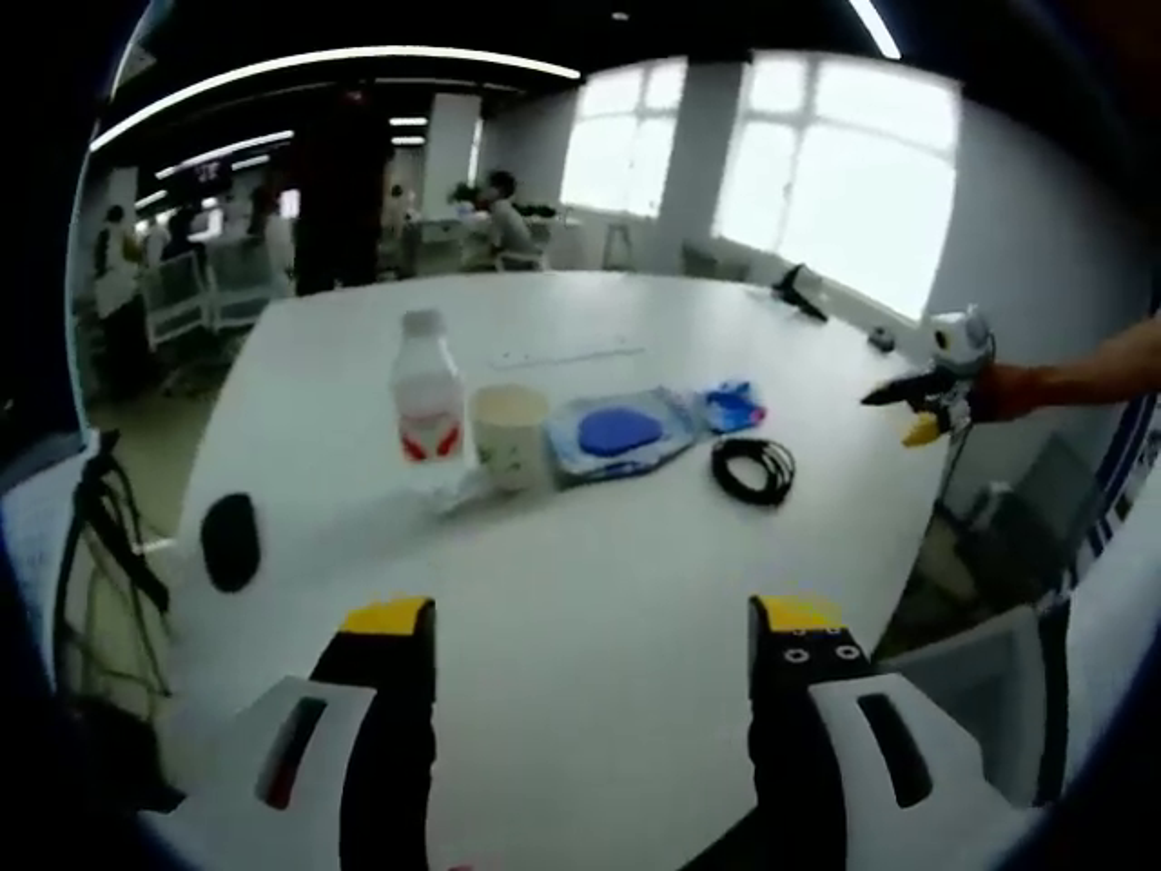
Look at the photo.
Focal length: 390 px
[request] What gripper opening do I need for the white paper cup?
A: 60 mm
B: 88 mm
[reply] A
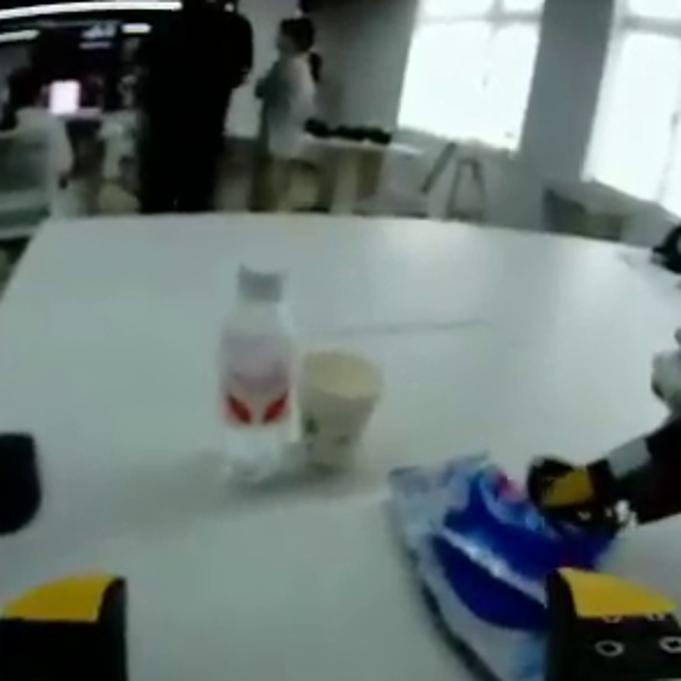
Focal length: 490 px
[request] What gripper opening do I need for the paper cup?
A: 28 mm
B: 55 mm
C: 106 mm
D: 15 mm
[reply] B
